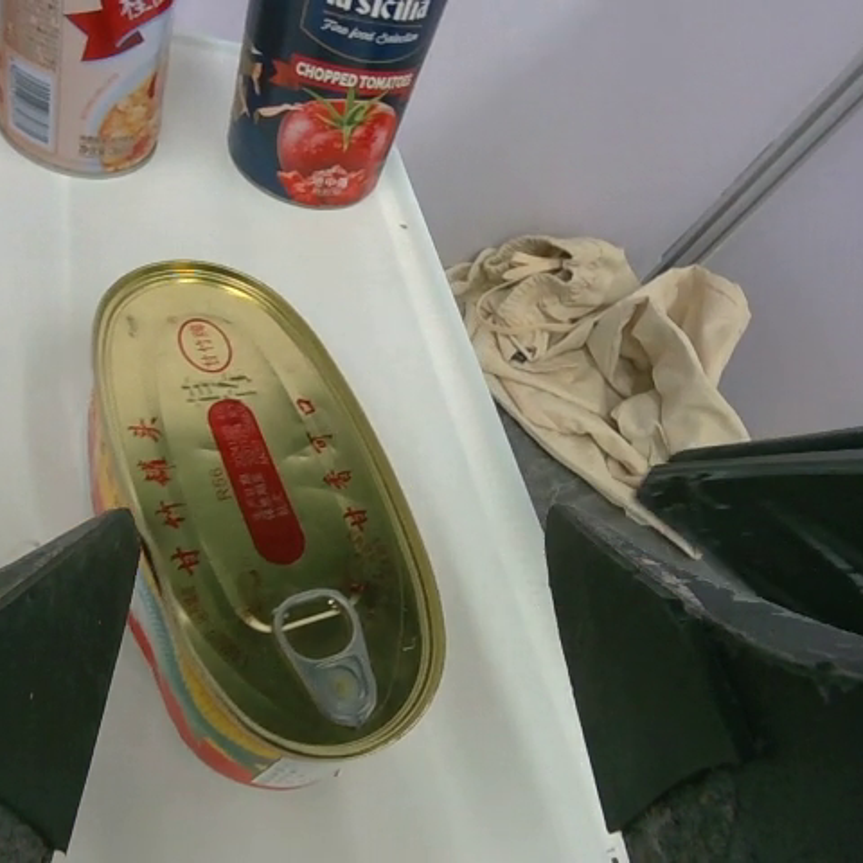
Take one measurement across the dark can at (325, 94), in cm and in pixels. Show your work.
Physical size ≈ 6.8 cm
Opposite edges: (238, 81), (403, 107)
Size in the image = √((403 − 238)² + (107 − 81)²) = 167 px
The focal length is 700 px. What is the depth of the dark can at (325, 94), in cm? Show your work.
Distance = focal length × physical size ÷ size in the image = 700 × 6.8 ÷ 167 = 28.5 cm
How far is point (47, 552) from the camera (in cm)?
11.3
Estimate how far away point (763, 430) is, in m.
0.817
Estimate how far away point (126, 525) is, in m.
0.141
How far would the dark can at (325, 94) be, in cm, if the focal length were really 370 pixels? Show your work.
Distance = focal length × physical size ÷ size in the image = 370 × 6.8 ÷ 167 = 15.1 cm
